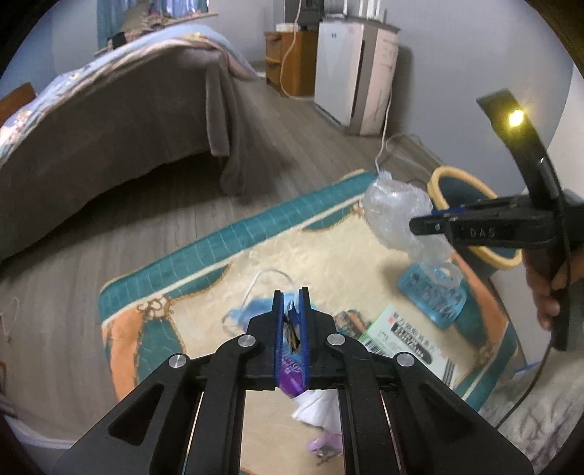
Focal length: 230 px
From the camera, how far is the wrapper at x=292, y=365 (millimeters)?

The camera is 186 mm from the wrapper at x=292, y=365.

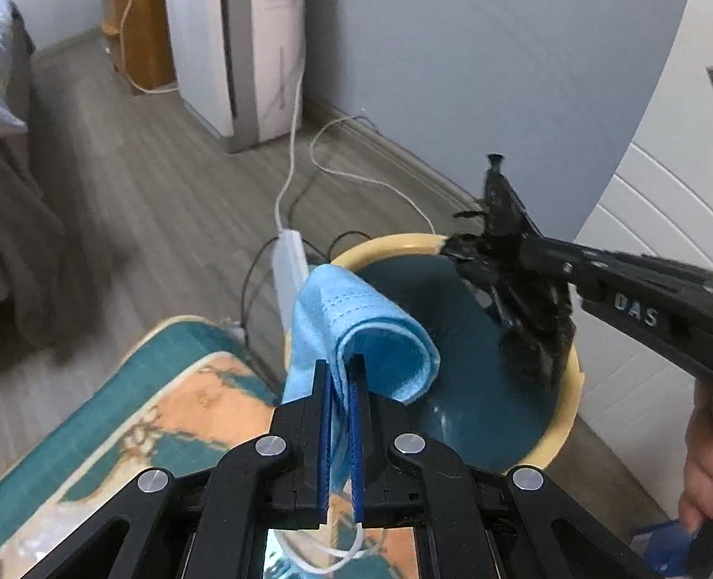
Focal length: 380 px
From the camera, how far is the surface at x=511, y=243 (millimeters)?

The camera is 203 mm from the surface at x=511, y=243.

